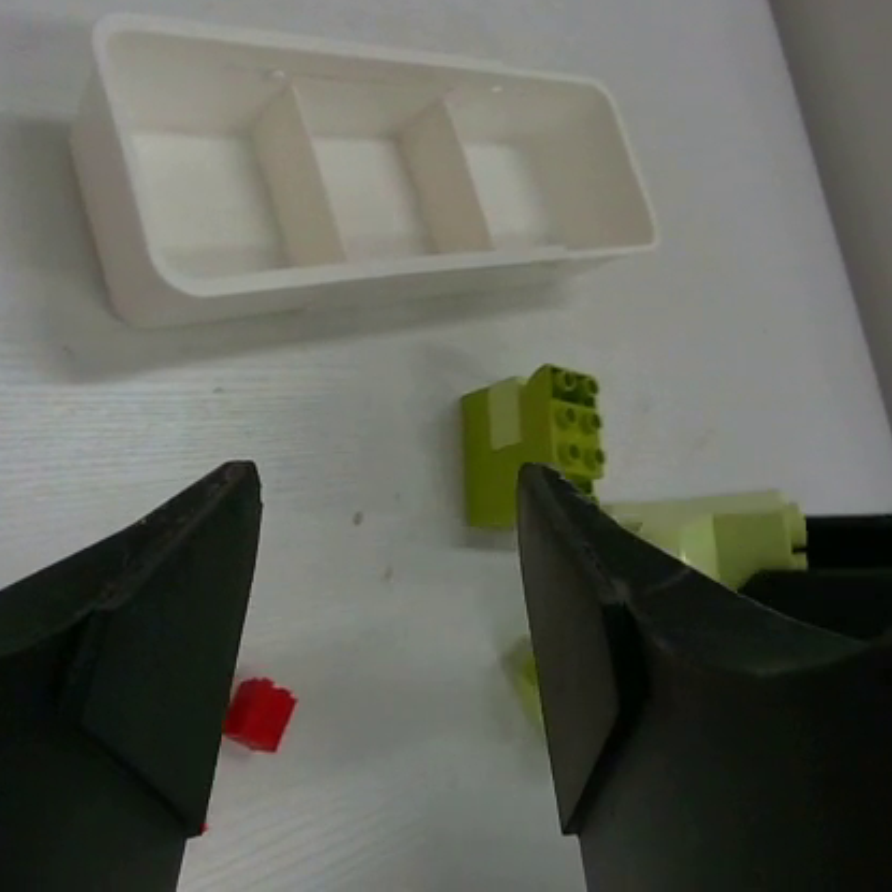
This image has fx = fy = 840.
Is the horizontal gap from the white tray near (267,173) to the left edge bigger than half the image width? no
To tow the white tray near (267,173) toward the nearer side edge of the picture, do you pull it left? yes
